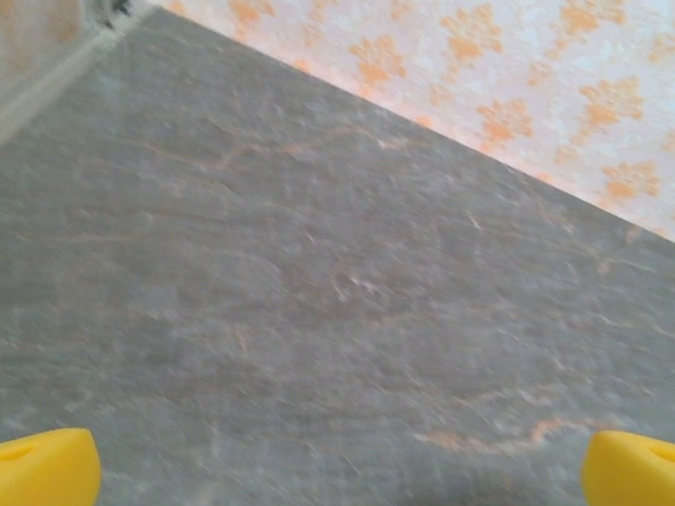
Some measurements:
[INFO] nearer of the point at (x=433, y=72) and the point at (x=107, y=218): the point at (x=107, y=218)
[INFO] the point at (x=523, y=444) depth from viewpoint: 34 centimeters
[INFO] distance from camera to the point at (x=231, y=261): 36 centimeters
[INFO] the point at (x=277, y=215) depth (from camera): 40 centimeters
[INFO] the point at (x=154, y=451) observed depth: 28 centimeters
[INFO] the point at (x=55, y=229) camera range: 34 centimeters
